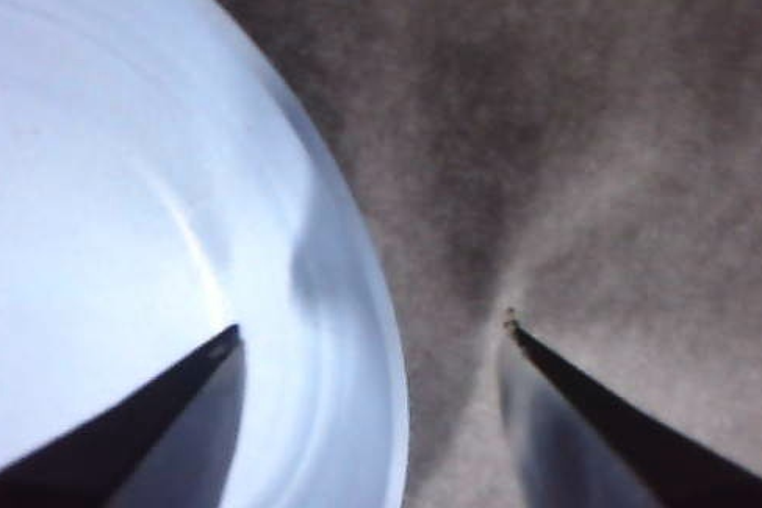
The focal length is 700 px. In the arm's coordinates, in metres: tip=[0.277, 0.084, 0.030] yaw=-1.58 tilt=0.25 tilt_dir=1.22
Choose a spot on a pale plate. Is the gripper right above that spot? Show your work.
Pale plate: at (100, 185)
Spot straight below the gripper: (396, 334)
Gap right in the picture ≈ -0.065 m
Gap up in the picture ≈ 0.024 m
Picture right, in the arm's axes = (cos(yaw), sin(yaw)) = (cos(-1.58), sin(-1.58)) = (-0.009, -1.000)
Picture up, in the arm's axes = (-sin(yaw), cos(yaw)) = (1.000, -0.009)
Move = gap right · picture right + gap up · picture up = -0.065 · (-0.009, -1.000) + 0.024 · (1.000, -0.009) = (0.025, 0.065) m
Target = tip + move = (0.277, 0.084) + (0.025, 0.065) = (0.302, 0.149) m
Distance to move = √(0.025² + 0.065²) = 0.070 m
Lined up (within 0.02 m)? 0.070 ≥ 0.02, so no
